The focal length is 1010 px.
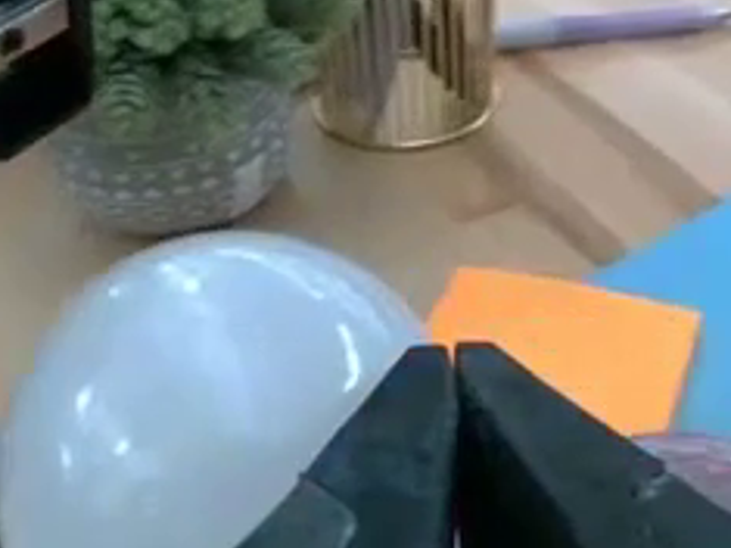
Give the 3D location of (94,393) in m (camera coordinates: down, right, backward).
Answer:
(0.014, -0.031, -0.117)

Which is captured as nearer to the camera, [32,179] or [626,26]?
[32,179]

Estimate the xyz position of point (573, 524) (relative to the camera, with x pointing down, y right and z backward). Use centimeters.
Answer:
(1.7, 1.4, -6.8)

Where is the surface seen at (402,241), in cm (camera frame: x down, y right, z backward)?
(-1.2, 1.3, -35.8)

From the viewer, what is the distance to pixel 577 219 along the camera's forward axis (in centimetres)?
35.8

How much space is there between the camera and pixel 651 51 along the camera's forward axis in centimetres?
44.3

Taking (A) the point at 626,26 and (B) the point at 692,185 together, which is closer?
(B) the point at 692,185

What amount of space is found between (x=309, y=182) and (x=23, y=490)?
0.917 ft

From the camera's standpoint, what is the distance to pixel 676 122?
40.0 centimetres

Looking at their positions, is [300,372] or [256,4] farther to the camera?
[256,4]

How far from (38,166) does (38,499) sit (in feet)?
1.052

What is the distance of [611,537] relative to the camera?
0.067 meters

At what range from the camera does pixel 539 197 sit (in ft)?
1.213

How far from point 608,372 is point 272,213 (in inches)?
5.75

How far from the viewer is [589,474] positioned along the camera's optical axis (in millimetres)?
75

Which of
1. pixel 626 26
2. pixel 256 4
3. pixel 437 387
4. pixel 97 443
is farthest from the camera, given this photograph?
pixel 626 26

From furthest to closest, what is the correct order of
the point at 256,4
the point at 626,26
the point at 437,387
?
the point at 626,26
the point at 256,4
the point at 437,387

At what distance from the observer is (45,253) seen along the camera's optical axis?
36.8cm

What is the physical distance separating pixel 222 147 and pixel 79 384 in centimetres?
21.8

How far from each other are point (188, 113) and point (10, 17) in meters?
0.107

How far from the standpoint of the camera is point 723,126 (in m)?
0.395

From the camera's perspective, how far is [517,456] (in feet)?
0.261

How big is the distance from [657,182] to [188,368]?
0.287m
